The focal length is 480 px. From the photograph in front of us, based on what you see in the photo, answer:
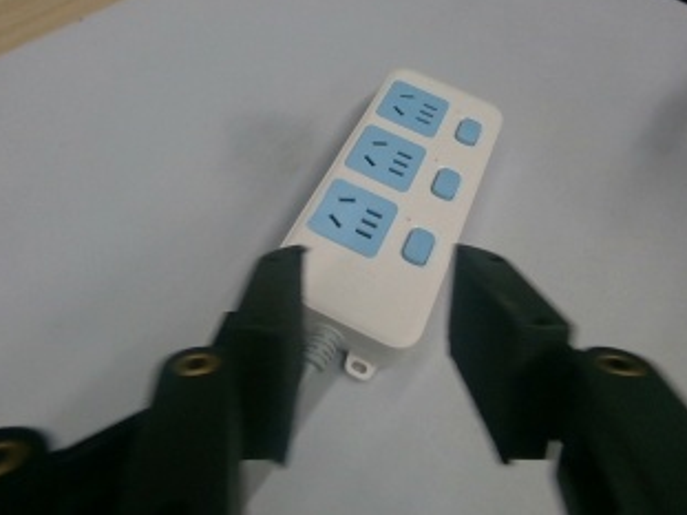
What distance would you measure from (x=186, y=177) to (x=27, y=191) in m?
0.078

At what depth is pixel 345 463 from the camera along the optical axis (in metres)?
0.196

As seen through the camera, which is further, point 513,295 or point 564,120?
point 564,120

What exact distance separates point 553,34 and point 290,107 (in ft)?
0.739

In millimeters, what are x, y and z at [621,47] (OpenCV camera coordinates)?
(218, -165, 375)

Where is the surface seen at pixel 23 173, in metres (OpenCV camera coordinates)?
(-0.164, -0.043, 0.240)

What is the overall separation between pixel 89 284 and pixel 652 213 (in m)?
0.316

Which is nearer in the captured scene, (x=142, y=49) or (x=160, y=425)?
(x=160, y=425)

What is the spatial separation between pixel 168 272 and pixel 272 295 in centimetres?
15.8

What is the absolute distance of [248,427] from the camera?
0.248 feet

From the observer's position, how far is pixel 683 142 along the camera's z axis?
33.0 centimetres

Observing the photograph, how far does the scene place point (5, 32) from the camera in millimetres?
287

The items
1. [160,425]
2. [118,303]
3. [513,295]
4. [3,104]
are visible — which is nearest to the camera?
[160,425]

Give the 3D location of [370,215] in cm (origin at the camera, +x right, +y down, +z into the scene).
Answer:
(1.2, -1.9, 22.3)

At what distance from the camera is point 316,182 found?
0.265m

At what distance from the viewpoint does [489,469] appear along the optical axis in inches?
8.01

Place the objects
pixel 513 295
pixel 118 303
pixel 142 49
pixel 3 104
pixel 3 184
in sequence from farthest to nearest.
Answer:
1. pixel 142 49
2. pixel 3 104
3. pixel 3 184
4. pixel 118 303
5. pixel 513 295

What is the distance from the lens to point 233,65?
30.2cm

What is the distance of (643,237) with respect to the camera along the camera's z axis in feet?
0.924

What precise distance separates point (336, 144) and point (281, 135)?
33mm

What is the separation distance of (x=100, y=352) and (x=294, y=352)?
15.8cm

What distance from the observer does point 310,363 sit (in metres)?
0.195

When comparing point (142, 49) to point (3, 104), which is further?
point (142, 49)
